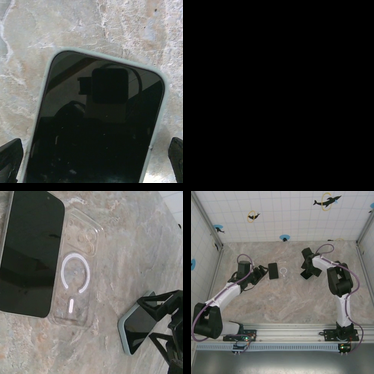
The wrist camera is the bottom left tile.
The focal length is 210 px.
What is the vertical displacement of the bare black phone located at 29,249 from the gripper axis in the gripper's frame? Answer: 1.4 centimetres up in the wrist view.
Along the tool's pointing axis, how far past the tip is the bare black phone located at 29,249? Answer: Around 15.9 centimetres forward.
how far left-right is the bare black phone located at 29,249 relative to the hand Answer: Roughly 5.1 centimetres to the left for the bare black phone located at 29,249.
